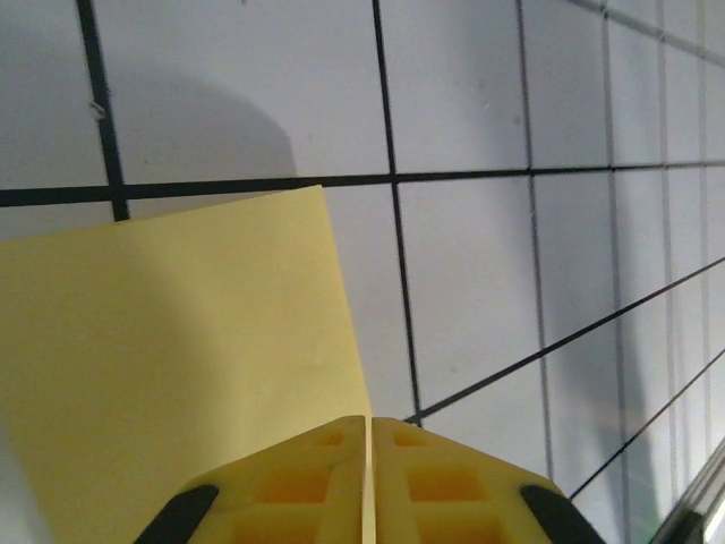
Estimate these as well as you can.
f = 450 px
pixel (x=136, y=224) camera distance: 120mm
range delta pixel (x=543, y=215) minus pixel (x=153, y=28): 126mm
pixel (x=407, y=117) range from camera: 182mm
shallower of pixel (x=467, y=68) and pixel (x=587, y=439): Pixel (x=467, y=68)
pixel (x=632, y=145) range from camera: 321mm
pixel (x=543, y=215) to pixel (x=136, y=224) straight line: 207mm
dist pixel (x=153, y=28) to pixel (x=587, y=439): 317mm
